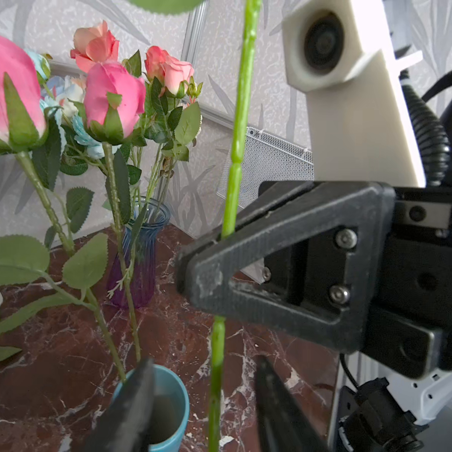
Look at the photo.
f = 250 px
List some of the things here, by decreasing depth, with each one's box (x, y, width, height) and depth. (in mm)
pink rose: [145, 46, 49, 49]; 423 mm
pink rose: [70, 21, 49, 52]; 377 mm
white rose: [56, 77, 28, 41]; 338 mm
pink rose: [84, 63, 62, 74]; 204 mm

